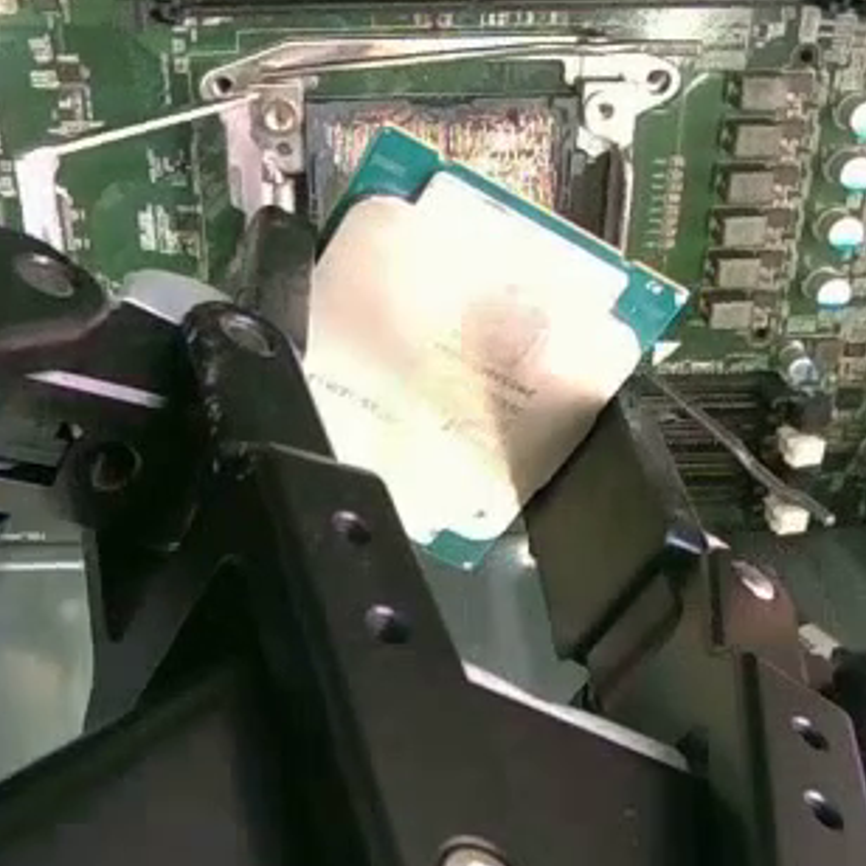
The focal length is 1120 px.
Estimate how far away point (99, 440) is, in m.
0.107
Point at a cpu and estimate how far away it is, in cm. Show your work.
Location: (470, 378)
Endpoints: (312, 277), (585, 434)
Size in the image = √((585 - 312)² + (434 - 277)²) = 315 px
True size ≈ 4.2 cm
Depth = focal length · true size / size in the image = 1120 · 4.2 / 315 = 14.9 cm
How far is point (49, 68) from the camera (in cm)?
24.0
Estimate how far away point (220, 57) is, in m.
0.239
